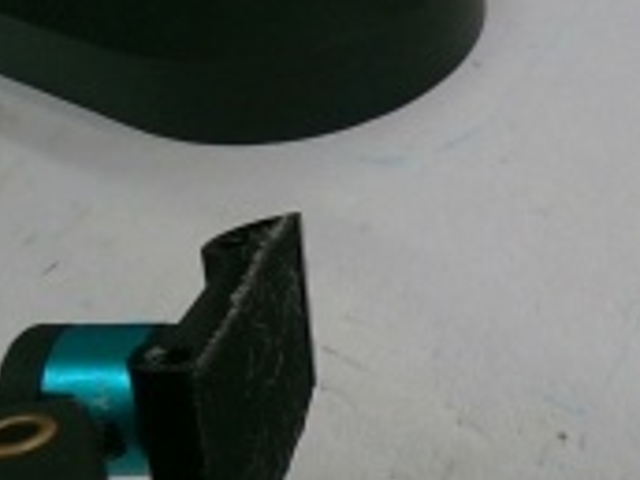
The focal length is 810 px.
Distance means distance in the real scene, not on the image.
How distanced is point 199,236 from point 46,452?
0.537ft

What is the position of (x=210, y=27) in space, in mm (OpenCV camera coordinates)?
(-38, -76, 315)

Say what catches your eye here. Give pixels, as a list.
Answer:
- black tray (240, 39)

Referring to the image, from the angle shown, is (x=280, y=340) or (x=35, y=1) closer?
(x=280, y=340)

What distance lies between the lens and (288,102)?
25.0 centimetres

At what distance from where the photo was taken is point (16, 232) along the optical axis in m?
0.248

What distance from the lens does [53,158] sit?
10.66 inches

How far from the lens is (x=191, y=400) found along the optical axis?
0.252 feet

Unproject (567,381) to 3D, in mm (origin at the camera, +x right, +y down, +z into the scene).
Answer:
(57, 33, 180)

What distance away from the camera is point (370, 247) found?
0.222 meters

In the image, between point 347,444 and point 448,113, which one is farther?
point 448,113

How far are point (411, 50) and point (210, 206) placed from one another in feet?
0.253

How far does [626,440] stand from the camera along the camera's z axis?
6.56 inches

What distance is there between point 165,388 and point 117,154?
0.655ft

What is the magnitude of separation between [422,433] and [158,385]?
11.1 centimetres

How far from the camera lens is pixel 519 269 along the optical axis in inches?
8.15

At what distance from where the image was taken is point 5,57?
29.7 cm

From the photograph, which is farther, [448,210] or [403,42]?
[403,42]
